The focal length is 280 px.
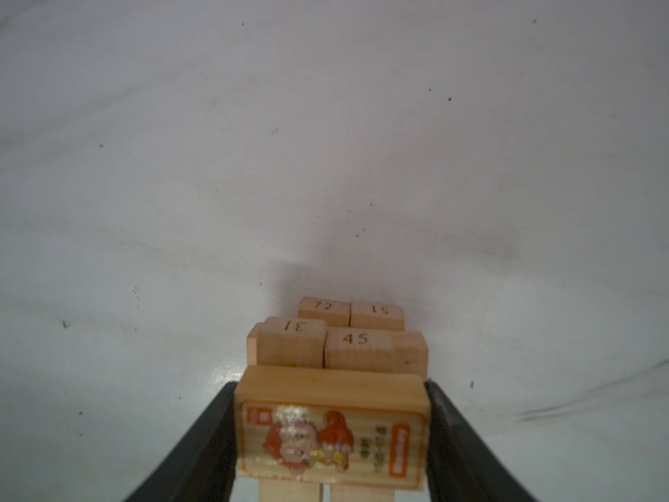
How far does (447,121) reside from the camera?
12.5 cm

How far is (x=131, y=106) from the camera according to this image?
132 mm

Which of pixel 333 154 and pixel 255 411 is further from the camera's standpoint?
pixel 333 154

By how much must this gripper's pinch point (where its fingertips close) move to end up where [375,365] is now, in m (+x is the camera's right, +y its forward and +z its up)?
(0.017, 0.003, 0.009)

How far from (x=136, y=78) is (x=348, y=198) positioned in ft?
0.379

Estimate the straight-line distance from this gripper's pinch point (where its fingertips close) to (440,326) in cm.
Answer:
7.3

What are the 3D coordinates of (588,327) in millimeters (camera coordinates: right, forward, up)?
(119, 137, -33)

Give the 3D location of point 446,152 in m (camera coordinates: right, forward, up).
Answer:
(0.050, 0.127, 0.042)

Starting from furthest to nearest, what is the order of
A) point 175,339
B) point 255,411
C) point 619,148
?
point 175,339 > point 619,148 > point 255,411

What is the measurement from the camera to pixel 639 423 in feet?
0.472

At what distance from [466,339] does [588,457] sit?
8.4 centimetres

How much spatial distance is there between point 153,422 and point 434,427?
6.43 inches

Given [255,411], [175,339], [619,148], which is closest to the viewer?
[255,411]

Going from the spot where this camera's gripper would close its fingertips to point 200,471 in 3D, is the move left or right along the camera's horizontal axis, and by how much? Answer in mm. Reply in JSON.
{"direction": "left", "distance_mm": 28}

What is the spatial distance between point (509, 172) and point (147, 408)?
22.4 cm

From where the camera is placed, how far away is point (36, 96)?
0.135m

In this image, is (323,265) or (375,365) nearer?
(375,365)

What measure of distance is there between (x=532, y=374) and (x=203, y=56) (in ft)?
0.698

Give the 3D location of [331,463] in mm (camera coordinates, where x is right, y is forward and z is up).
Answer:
(-1, 87, -59)

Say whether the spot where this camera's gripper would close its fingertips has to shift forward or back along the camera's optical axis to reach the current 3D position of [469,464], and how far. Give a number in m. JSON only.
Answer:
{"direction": "back", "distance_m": 0.031}

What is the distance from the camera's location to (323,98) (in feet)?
0.414

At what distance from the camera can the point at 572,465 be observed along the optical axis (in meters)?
0.151

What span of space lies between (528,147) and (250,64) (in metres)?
0.130

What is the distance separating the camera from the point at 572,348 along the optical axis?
13.9cm

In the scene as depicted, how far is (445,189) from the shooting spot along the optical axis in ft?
0.426

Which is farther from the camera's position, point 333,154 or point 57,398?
point 57,398

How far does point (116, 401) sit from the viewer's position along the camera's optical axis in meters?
0.164
